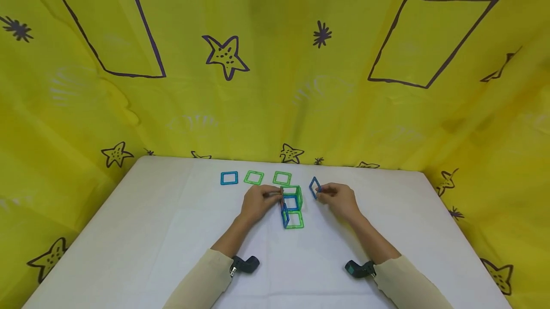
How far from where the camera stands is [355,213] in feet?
1.587

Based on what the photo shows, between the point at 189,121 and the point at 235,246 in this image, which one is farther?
the point at 189,121

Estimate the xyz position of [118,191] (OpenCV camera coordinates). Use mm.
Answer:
(-457, 122, 607)

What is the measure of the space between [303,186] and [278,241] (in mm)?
201

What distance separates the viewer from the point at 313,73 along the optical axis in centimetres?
45.9

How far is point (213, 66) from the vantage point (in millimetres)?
467

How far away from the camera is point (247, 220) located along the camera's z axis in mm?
506

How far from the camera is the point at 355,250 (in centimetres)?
50.1

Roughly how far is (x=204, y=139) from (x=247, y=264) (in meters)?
0.414

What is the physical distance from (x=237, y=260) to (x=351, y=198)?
1.038 ft

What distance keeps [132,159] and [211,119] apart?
0.372 m

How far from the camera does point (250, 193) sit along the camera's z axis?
54.7 cm

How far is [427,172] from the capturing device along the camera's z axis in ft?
2.330

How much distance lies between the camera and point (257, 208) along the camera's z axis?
0.528 metres

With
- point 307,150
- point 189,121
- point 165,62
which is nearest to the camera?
point 165,62

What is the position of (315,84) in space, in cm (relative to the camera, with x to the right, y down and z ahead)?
(10.3, -18.4, 47.8)

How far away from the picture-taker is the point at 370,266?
43.1 cm

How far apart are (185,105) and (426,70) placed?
582 millimetres

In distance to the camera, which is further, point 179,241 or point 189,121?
point 189,121

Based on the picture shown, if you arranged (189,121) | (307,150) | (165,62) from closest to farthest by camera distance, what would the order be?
(165,62), (189,121), (307,150)

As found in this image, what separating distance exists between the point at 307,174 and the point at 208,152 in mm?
346

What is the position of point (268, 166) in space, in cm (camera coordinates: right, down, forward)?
(-0.9, 4.5, 70.4)

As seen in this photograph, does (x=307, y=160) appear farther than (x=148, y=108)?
Yes
